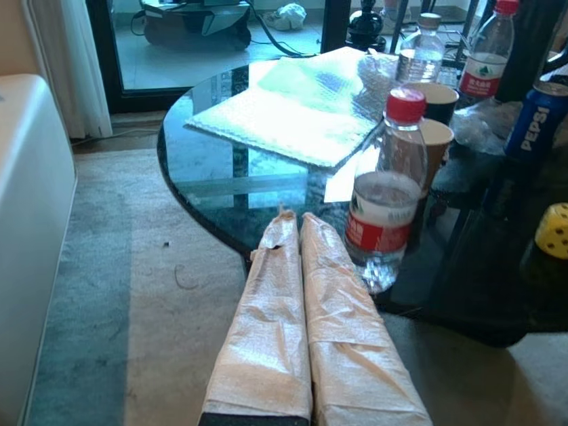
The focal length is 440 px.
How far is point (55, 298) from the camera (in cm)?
106.3
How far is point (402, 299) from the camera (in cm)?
48.1
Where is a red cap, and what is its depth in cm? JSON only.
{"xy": [404, 107], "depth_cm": 37.0}
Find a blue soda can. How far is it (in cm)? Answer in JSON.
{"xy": [545, 109], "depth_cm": 65.3}
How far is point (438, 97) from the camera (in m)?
0.675
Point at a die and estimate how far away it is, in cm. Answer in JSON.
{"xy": [567, 231], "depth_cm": 51.6}
